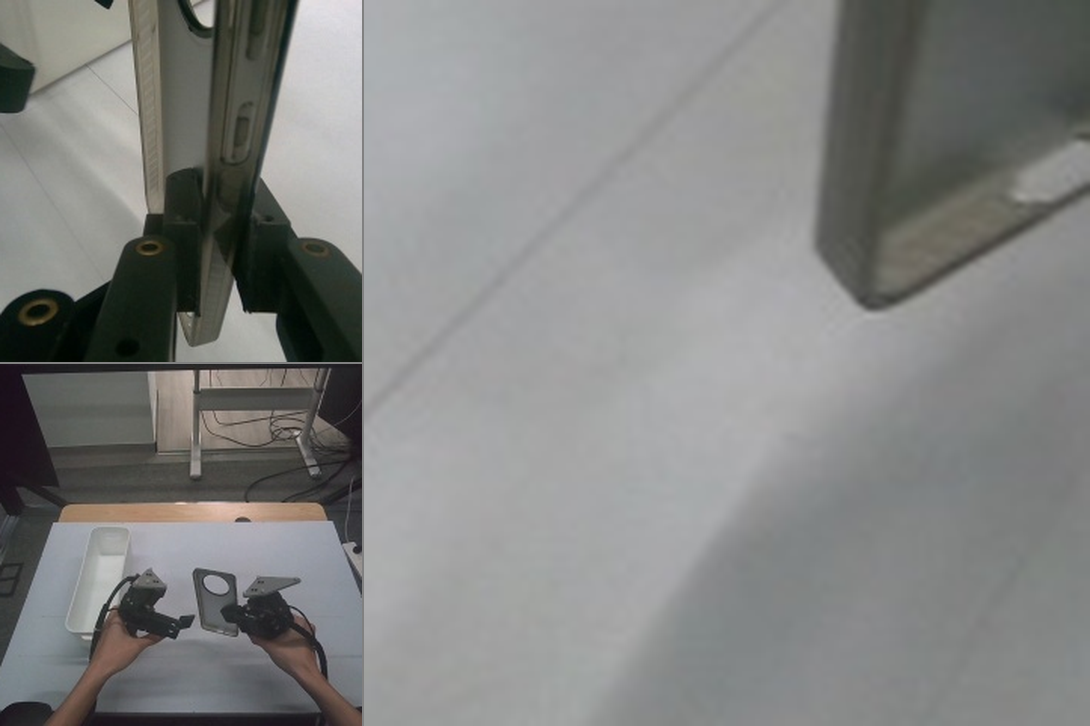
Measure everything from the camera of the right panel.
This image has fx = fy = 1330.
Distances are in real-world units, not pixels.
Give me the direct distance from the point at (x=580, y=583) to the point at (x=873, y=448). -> My estimate is 2.1 in.
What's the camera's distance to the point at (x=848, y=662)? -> About 8.0 in from the camera.
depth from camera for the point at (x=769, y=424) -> The depth is 8.5 in.
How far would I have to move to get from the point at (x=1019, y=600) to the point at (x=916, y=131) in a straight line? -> The distance is about 3.4 in.
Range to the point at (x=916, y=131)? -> Looks like 6.4 in.
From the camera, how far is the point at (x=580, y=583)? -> I'd say 7.8 in.
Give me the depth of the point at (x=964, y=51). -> Roughly 6.1 in.
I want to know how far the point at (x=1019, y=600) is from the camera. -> About 8.5 in.
